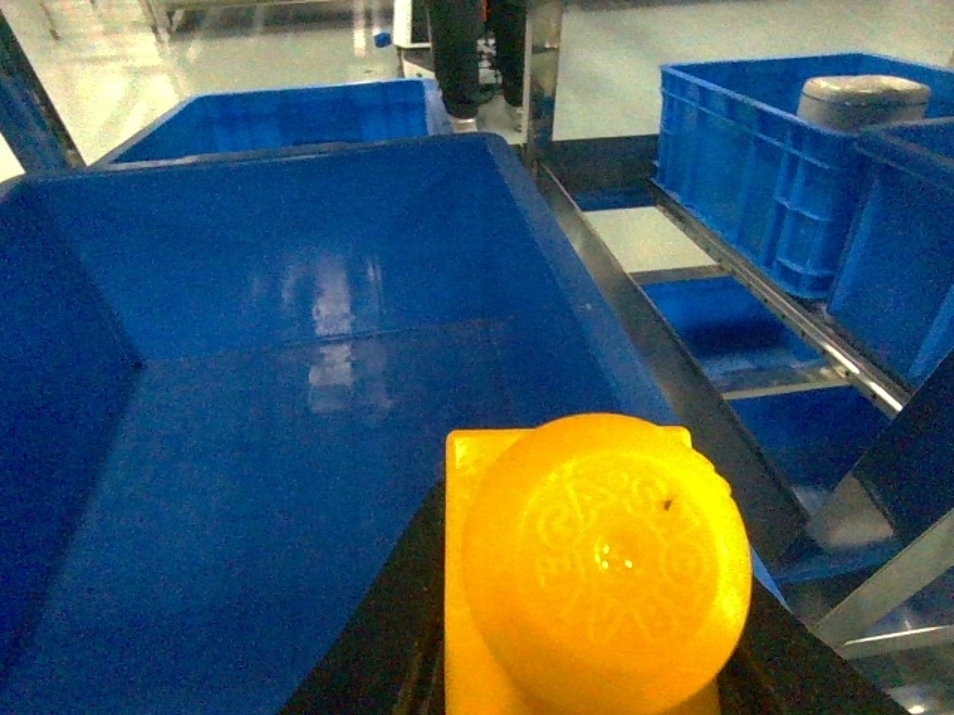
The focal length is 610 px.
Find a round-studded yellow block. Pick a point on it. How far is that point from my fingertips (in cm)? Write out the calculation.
Where the fingertips would meet: at (549, 511), depth: about 10.0 cm
Round-studded yellow block: at (607, 566), depth: about 6.0 cm
Ahead = object depth - fingertip depth = 6.0 - 10.0 = -4.0 cm
Right of the fingertips: about 0.2 cm
Down from the fingertips: about -0.4 cm
Distance = sqrt(ahead^2 + right^2 + down^2) = sqrt((-4.0)^2 + 0.2^2 + (-0.4)^2) = 4.0 cm
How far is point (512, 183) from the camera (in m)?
0.400
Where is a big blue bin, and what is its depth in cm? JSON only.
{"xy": [249, 343], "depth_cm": 53.2}
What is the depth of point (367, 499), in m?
0.416
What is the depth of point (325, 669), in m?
0.063
